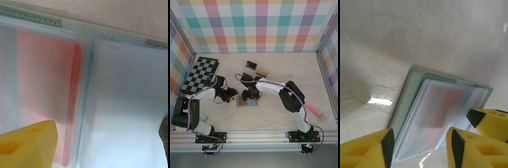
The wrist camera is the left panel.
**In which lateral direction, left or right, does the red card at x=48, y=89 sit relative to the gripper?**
left

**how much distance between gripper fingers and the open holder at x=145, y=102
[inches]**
approximately 0.9 inches

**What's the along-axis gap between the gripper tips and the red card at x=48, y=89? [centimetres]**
approximately 1.9 centimetres

